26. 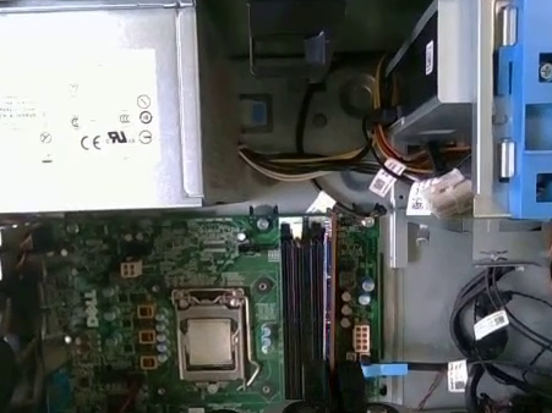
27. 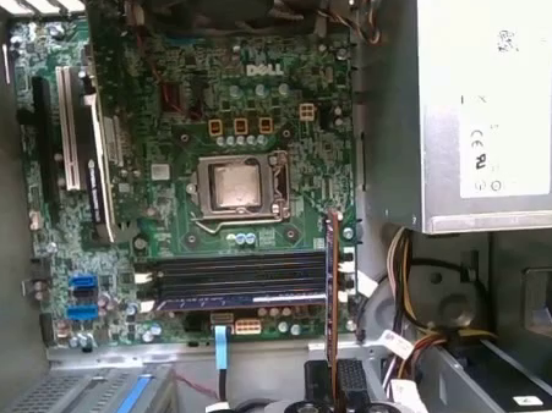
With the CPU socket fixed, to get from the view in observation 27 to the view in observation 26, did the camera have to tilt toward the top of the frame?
yes
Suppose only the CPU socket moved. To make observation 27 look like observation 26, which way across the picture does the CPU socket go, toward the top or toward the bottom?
toward the bottom
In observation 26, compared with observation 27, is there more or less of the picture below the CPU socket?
less
